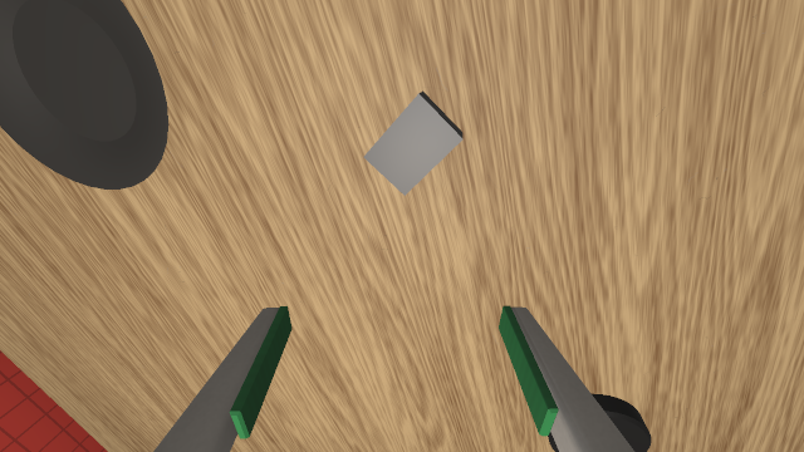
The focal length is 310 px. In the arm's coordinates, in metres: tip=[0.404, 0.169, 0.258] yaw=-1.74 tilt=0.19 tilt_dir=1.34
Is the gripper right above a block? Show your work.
Block: at (413, 143)
Where the gripper would land: (438, 157)
Gap right in the image ≈ -0.016 m
Gap up in the image ≈ 0.014 m
Image right, in the arm's axes = (cos(yaw), sin(yaw)) = (cos(-1.74), sin(-1.74)) = (-0.168, -0.986)
Image up, in the arm's axes = (-sin(yaw), cos(yaw)) = (0.986, -0.168)
Move = gap right × image right + gap up × image up = -0.016 × (-0.168, -0.986) + 0.014 × (0.986, -0.168) = (0.016, 0.013) m
Goal = tip + move = (0.404, 0.169) + (0.016, 0.013) = (0.420, 0.182) m
Distance to move = √(0.016² + 0.013²) = 0.021 m
Lined up (within 0.02 m)? 0.021 ≥ 0.02, so no
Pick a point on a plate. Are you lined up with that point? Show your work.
Plate: at (82, 91)
Where the gripper would land: (438, 157)
Gap right in the image ≈ -0.282 m
Gap up in the image ≈ 0.038 m
Image right, in the arm's axes = (cos(yaw), sin(yaw)) = (cos(-1.74), sin(-1.74)) = (-0.168, -0.986)
Image up, in the arm's axes = (-sin(yaw), cos(yaw)) = (0.986, -0.168)
Move = gap right × image right + gap up × image up = -0.282 × (-0.168, -0.986) + 0.038 × (0.986, -0.168) = (0.085, 0.272) m
Goal = tip + move = (0.404, 0.169) + (0.085, 0.272) = (0.489, 0.441) m
Distance to move = √(0.085² + 0.272²) = 0.285 m
Lined up (within 0.02 m)? 0.285 ≥ 0.02, so no
